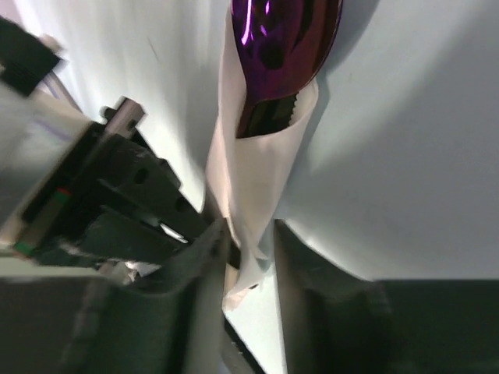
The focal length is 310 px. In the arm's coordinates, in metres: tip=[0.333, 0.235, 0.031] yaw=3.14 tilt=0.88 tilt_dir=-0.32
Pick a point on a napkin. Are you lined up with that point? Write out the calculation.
Napkin: pixel (257, 179)
Going straight down, the gripper lands at: (250, 223)
Error right in the image ~ 0.002 m
Error up in the image ~ 0.026 m
Image right, in the arm's axes = (cos(yaw), sin(yaw)) = (cos(3.14), sin(3.14)) = (-1.000, 0.002)
Image up, in the arm's axes = (-sin(yaw), cos(yaw)) = (-0.002, -1.000)
Move = error right * image right + error up * image up = 0.002 * (-1.000, 0.002) + 0.026 * (-0.002, -1.000) = (-0.002, -0.026) m
New position = tip + move = (0.333, 0.235) + (-0.002, -0.026) = (0.331, 0.209) m
Length of the move = sqrt((-0.002)**2 + (-0.026)**2) = 0.026 m
Lined up (within 0.02 m)? 0.026 >= 0.02, so no
